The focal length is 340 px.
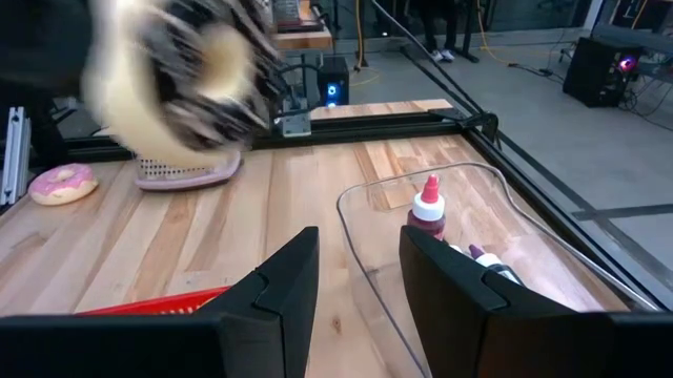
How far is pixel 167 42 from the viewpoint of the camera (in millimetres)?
116

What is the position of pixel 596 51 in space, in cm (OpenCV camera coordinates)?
(218.3, -113.8, 281.6)

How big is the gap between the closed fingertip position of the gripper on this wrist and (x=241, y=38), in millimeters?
96

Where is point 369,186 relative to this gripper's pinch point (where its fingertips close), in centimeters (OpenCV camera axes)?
(4.2, -2.2, 39.8)

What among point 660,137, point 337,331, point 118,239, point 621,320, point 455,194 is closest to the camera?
point 621,320

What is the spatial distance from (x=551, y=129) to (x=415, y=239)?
291.3cm

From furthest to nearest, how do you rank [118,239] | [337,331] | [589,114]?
[589,114] → [118,239] → [337,331]

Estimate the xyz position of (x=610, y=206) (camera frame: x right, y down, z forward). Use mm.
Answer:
(1414, 90, 1734)

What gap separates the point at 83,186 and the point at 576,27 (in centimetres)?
582.4

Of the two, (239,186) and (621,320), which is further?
(239,186)

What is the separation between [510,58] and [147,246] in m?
4.636

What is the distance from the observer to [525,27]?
456.0 cm

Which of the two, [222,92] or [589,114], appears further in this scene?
[589,114]

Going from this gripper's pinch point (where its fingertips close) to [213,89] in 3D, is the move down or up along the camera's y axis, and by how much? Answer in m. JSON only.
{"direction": "up", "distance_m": 0.056}

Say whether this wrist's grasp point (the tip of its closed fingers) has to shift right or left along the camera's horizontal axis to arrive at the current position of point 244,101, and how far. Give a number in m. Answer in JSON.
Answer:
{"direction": "left", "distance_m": 0.048}

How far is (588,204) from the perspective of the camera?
5.767 feet

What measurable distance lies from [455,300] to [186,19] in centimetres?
12.3

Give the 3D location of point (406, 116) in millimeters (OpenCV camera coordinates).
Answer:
(142, -144, 676)

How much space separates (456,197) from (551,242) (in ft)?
0.412

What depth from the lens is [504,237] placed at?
407 millimetres

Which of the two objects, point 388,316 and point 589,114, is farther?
point 589,114

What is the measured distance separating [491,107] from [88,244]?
10.013 feet

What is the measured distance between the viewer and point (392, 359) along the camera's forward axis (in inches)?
11.45

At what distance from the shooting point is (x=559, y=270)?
0.362m

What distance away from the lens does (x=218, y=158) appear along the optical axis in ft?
0.473

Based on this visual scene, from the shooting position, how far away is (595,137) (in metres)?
2.384

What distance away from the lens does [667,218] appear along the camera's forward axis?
1.636m
